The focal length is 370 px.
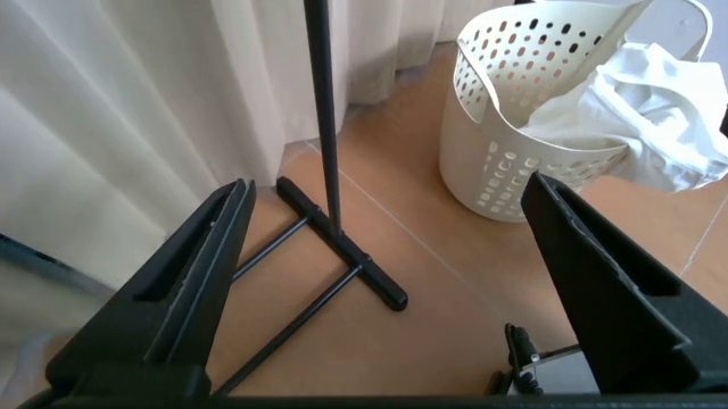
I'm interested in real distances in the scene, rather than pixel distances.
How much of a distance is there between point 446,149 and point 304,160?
0.360 meters

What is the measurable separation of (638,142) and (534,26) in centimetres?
36.8

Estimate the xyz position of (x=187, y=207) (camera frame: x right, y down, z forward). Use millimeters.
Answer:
(-327, 6, 702)

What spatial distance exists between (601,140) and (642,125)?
5.8 centimetres

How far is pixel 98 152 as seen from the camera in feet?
1.775

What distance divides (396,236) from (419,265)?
3.27 inches

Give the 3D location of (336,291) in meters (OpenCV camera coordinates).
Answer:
(-0.049, 0.179, 0.764)

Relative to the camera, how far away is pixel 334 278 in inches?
31.50

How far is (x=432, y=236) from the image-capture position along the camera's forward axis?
85.4 centimetres

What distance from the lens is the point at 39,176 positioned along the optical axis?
19.23 inches

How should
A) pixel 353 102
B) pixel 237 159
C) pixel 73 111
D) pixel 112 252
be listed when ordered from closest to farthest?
pixel 73 111 < pixel 112 252 < pixel 237 159 < pixel 353 102

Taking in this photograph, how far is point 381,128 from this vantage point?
1.015 meters

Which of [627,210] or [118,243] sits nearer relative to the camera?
[118,243]

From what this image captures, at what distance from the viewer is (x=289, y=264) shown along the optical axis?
0.816 metres

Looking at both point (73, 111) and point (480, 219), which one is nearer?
point (73, 111)

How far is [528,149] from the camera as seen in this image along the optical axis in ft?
1.947

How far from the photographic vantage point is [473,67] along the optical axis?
0.544 meters

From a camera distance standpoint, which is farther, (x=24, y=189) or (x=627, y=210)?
(x=627, y=210)

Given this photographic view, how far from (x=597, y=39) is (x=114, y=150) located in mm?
929

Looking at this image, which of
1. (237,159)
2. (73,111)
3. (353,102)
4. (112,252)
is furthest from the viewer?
(353,102)

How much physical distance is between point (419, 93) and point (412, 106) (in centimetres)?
5.7

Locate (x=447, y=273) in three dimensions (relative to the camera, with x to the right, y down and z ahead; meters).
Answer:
(0.191, 0.151, 0.811)

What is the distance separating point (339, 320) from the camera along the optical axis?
0.758 m
